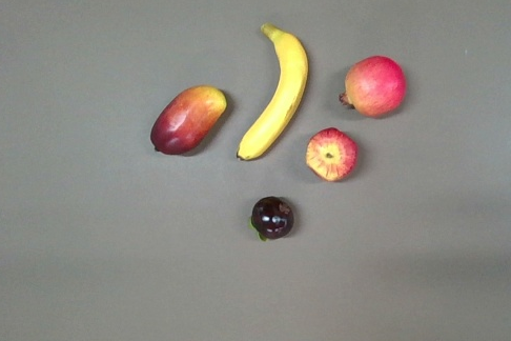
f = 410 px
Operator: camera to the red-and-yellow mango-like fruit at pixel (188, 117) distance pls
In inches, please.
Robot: Roughly 21.9 inches
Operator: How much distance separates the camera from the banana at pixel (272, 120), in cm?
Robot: Roughly 55.5 centimeters
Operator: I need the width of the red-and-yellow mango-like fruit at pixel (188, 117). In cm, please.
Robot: Roughly 6.2 centimeters
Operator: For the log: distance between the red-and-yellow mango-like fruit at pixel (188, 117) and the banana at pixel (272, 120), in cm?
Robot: Roughly 11.5 centimeters
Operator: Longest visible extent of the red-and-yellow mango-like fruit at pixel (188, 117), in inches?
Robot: Roughly 4.5 inches
